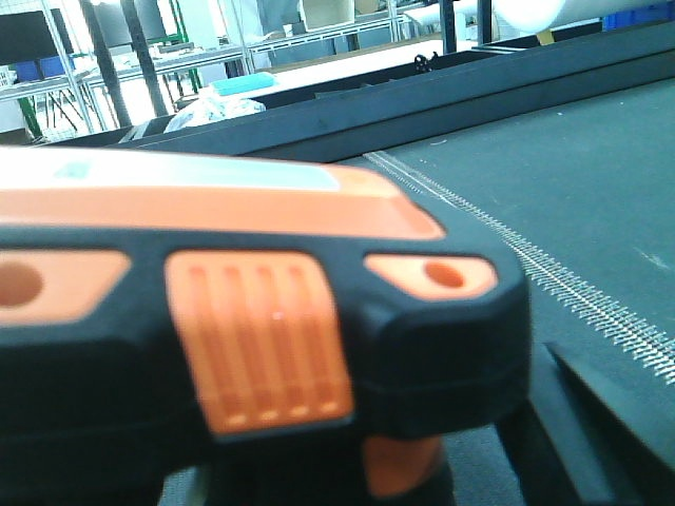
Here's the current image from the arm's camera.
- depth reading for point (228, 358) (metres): 0.07
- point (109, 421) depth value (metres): 0.06
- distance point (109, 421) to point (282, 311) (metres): 0.02
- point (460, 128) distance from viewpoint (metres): 0.76
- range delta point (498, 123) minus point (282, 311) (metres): 0.68
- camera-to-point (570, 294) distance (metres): 0.34
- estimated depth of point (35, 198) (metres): 0.07
